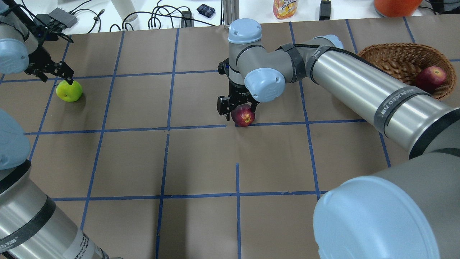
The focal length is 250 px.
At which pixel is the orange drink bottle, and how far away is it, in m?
(282, 9), 1.148 m
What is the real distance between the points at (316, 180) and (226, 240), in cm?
33.1
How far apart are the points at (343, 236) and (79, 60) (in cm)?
116.3
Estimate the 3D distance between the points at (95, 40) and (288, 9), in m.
0.864
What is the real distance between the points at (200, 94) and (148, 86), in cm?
21.4
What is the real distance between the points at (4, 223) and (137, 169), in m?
0.489
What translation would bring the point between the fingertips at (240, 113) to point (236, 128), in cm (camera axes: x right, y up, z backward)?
-1.2, -5.0, -5.0
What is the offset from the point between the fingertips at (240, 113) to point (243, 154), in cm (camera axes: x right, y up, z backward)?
1.0, -13.5, -1.2
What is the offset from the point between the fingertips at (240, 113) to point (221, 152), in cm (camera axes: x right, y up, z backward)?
-6.3, -12.8, -1.8
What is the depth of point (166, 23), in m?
1.213
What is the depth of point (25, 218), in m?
0.363
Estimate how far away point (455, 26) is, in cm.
101.1
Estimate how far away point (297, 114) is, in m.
0.891
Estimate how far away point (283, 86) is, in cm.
52.2
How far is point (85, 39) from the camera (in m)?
1.099
